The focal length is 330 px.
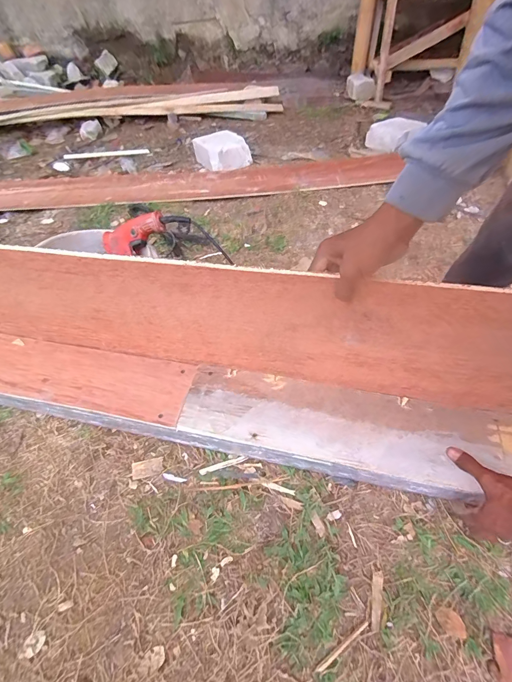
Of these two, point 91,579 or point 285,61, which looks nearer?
point 91,579

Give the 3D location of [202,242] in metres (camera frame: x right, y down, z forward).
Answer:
(-0.174, -0.319, 1.082)

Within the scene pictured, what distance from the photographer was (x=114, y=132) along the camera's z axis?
2045mm

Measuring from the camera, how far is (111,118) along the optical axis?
2095 mm

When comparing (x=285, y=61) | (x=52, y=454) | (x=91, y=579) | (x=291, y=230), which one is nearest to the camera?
(x=91, y=579)

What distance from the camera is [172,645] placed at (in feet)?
1.420

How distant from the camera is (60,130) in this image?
2.073 meters

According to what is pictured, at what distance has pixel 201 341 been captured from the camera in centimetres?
57.4

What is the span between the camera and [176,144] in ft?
6.180

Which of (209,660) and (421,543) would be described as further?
(421,543)

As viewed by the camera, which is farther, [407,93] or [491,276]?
[407,93]

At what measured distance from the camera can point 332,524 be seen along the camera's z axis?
20.48 inches

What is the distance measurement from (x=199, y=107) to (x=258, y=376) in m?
2.179

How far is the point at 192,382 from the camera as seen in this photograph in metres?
0.614

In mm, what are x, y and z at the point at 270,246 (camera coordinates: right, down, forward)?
(44, -292, 1033)

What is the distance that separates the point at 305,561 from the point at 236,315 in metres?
0.374

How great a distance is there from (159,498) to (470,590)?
47.8 centimetres

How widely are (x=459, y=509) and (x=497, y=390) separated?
186mm

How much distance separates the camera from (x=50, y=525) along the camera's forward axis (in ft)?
1.781

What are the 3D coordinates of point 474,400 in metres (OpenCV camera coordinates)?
(0.339, 0.093, 0.517)

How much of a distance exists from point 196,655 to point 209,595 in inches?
2.45

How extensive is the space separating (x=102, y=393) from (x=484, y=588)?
2.179 feet

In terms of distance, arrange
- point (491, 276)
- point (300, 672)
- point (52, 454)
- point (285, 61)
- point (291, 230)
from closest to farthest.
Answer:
point (300, 672)
point (491, 276)
point (52, 454)
point (291, 230)
point (285, 61)
